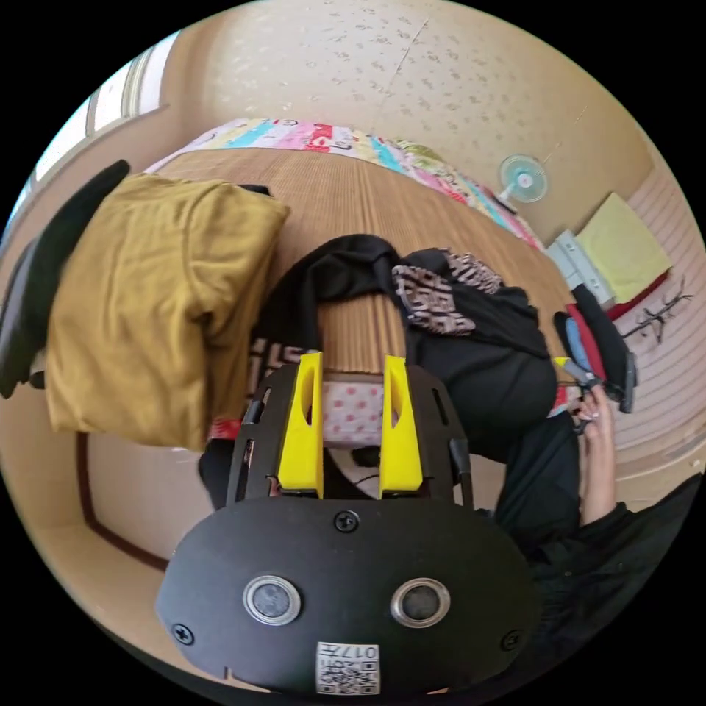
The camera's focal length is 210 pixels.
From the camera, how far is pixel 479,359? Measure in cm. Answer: 32.6 cm, roughly.
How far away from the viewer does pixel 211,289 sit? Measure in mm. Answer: Approximately 152 mm.
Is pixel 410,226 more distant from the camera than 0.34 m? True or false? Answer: True
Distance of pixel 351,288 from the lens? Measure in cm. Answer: 29.8 cm or so.
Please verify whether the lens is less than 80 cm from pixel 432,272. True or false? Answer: True
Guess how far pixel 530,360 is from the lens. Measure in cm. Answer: It's roughly 37.5 cm from the lens.
